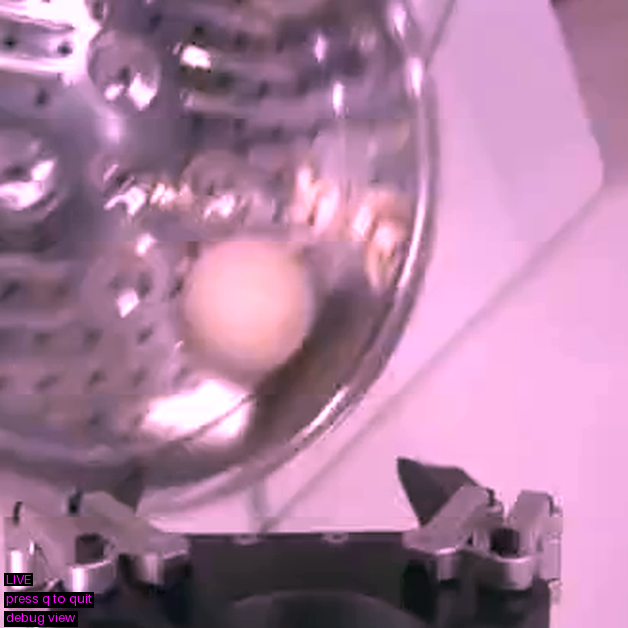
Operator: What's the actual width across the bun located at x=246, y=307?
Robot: 7.0 cm
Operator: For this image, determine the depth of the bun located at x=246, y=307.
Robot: 31.9 cm
